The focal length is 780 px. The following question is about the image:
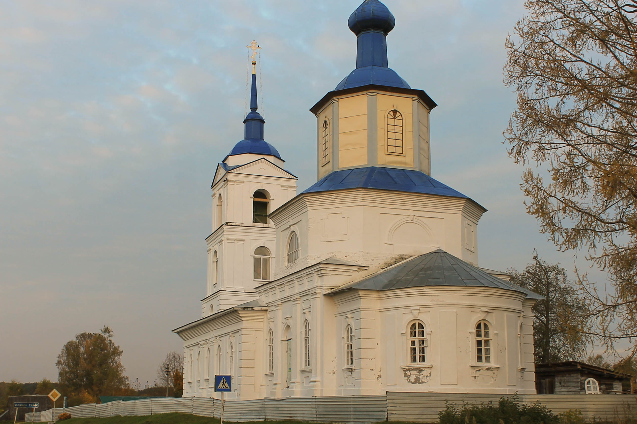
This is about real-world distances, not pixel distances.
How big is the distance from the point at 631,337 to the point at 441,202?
539 inches

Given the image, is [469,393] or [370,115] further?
[370,115]

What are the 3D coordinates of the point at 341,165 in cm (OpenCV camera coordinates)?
(92, -183, 3062)

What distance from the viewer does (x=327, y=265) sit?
27149 mm

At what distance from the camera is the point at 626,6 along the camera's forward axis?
1671 cm

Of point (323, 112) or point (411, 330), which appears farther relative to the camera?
point (323, 112)

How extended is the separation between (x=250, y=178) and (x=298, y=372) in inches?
825

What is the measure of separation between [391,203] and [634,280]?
1321 centimetres

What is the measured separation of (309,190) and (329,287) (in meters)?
4.14

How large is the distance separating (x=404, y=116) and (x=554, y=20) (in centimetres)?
1382

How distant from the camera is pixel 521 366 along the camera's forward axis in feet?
81.7

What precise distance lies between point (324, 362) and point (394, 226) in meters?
5.54

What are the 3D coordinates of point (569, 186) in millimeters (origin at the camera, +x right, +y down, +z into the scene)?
(5349, -547, 16391)

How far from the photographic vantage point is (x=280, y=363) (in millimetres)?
30380

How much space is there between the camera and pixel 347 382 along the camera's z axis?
84.0ft

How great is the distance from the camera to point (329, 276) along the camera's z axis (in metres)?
27.2

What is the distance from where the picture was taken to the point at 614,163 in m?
15.7

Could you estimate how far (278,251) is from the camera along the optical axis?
3207cm

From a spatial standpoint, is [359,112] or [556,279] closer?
[359,112]

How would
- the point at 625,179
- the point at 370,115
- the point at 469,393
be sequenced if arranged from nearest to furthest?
the point at 625,179 → the point at 469,393 → the point at 370,115

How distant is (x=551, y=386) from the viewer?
33.6 metres

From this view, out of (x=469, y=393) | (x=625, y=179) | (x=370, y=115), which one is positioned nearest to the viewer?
(x=625, y=179)

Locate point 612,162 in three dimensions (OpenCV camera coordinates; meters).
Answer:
(6.16, -1.04, 16.06)
